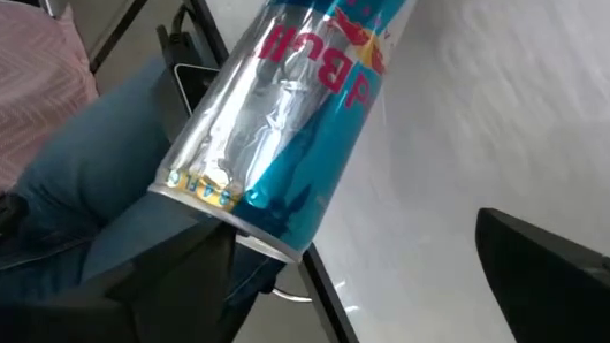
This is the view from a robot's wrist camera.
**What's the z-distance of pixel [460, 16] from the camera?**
164 millimetres

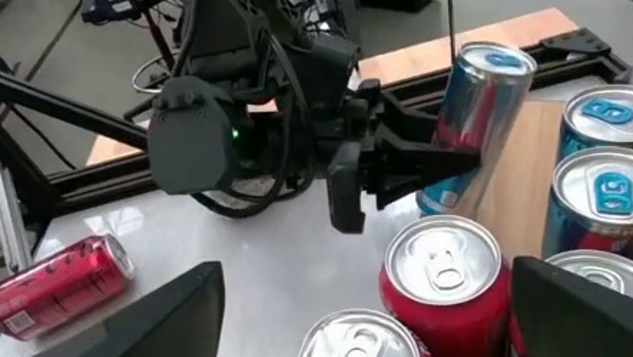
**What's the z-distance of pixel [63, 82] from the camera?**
3183 millimetres

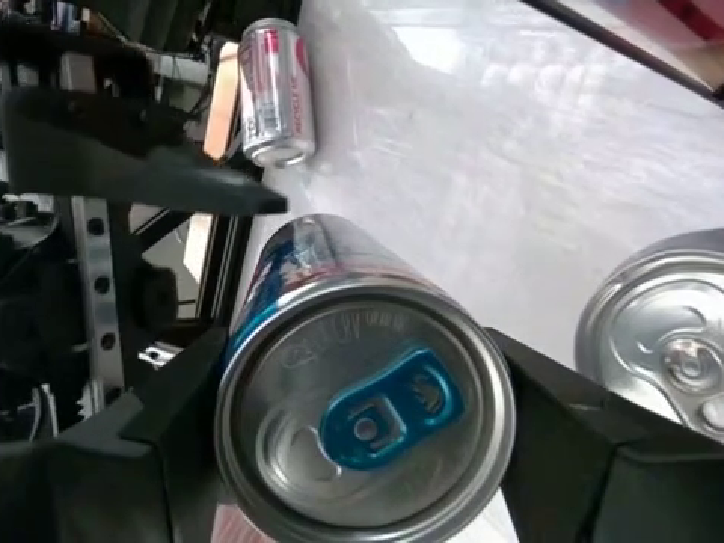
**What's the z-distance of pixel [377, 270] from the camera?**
81 millimetres

